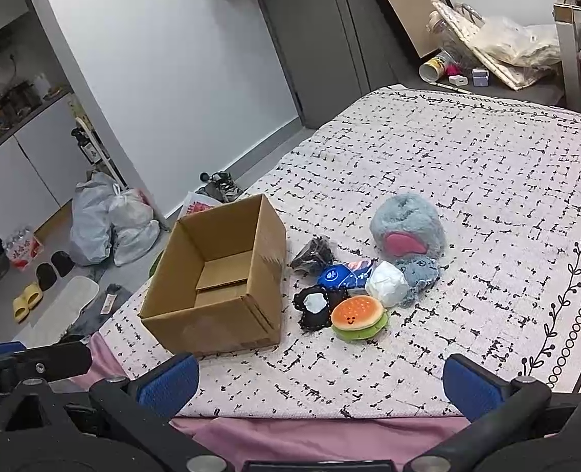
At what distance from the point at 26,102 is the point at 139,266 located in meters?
1.70

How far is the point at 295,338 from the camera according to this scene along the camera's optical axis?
1.472 ft

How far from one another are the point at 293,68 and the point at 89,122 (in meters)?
1.02

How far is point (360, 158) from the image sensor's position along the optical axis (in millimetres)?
689

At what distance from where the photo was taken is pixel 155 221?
1610 mm

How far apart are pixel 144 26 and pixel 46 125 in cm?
129.5

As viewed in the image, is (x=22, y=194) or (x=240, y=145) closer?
(x=240, y=145)

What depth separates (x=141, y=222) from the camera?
156.0 centimetres

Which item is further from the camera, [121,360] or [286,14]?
[286,14]

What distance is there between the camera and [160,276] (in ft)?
1.64

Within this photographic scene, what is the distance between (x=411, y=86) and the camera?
3.149ft

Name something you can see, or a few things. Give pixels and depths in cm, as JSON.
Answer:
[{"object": "grey plush", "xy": [405, 232], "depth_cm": 43.7}, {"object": "box", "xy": [219, 279], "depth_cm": 57.6}]

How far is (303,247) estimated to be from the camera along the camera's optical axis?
20.83 inches

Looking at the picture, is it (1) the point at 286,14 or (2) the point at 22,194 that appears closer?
(1) the point at 286,14

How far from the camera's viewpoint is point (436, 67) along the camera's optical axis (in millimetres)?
948

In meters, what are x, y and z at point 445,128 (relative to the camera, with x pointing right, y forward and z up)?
(0.300, 0.689, 0.216)

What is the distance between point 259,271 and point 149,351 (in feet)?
0.74

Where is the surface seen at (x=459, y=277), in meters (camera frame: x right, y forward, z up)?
(0.194, 0.408, -0.047)
